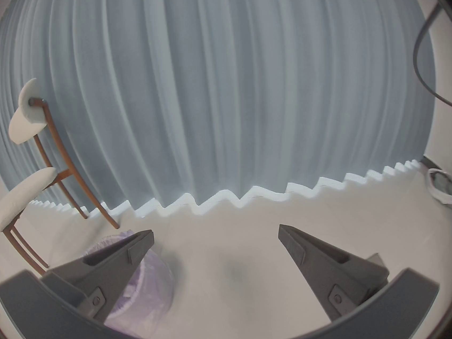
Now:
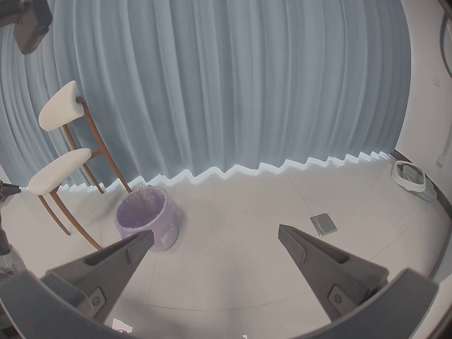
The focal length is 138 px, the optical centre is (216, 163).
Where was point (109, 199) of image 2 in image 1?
[95, 225]
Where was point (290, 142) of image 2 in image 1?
[328, 155]
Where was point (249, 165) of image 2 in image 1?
[274, 186]
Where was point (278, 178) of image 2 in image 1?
[310, 202]
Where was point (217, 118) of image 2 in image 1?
[231, 121]
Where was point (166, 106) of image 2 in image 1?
[154, 105]
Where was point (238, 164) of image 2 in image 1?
[258, 185]
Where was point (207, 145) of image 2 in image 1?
[216, 161]
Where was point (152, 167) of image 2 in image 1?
[142, 190]
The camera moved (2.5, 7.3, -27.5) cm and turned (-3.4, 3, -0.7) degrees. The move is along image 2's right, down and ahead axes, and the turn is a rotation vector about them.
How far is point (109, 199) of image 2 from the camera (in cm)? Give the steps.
In image 1: (95, 225)
Lens distortion: too large to triangulate
Depth ~ 86.0 cm
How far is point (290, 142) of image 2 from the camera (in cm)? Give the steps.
In image 1: (328, 155)
Lens distortion: too large to triangulate
Depth ~ 87.5 cm
